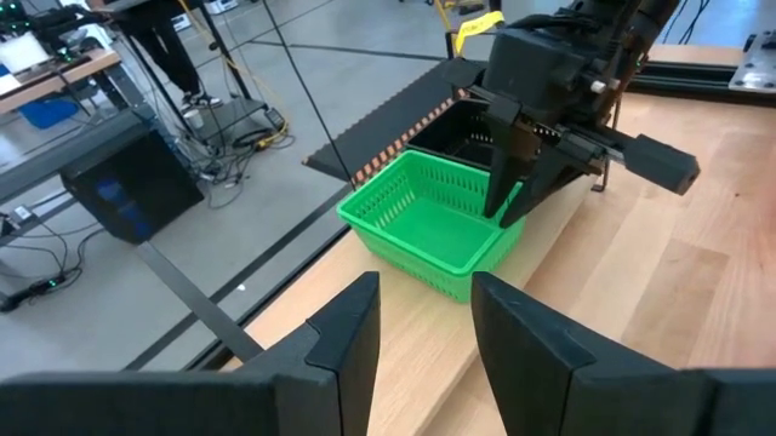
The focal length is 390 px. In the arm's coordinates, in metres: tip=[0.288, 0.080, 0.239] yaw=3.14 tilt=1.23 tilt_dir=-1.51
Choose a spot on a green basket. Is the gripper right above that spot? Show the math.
Green basket: at (424, 224)
Spot straight below the gripper: below the picture
Error right in the picture: about -0.012 m
Error up in the picture: about 0.251 m
Picture right, in the arm's axes = (cos(yaw), sin(yaw)) = (cos(3.14), sin(3.14)) = (-1.000, 0.002)
Picture up, in the arm's axes = (-sin(yaw), cos(yaw)) = (-0.002, -1.000)
Move = error right * picture right + error up * picture up = -0.012 * (-1.000, 0.002) + 0.251 * (-0.002, -1.000) = (0.011, -0.251) m
New position = tip + move = (0.288, 0.080) + (0.011, -0.251) = (0.299, -0.171) m
Distance to move = sqrt(0.011^2 + (-0.251)^2) = 0.251 m
Lined up (within 0.02 m)? 0.251 >= 0.02, so no
